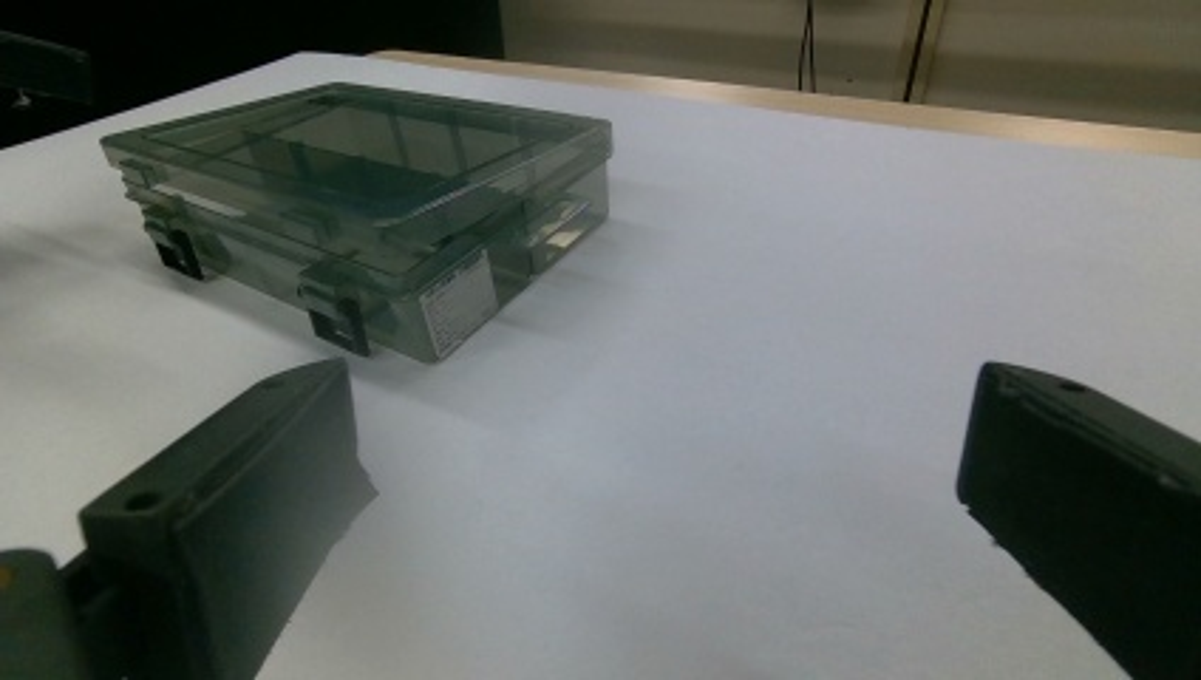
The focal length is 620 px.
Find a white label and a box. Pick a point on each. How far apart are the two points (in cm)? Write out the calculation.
White label: at (460, 304), depth ~ 22.7 cm
Box: at (386, 205), depth ~ 20.1 cm
Difference in the image plane ~ 3.6 cm
Depth difference = 22.7 - 20.1 = 2.6 cm
Total distance = sqrt(difference in the image plane**2 + depth difference**2) = sqrt(3.6**2 + 2.6**2) = 4.4 cm
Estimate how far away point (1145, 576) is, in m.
0.066
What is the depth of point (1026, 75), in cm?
124.4
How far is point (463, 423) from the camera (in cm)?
20.5
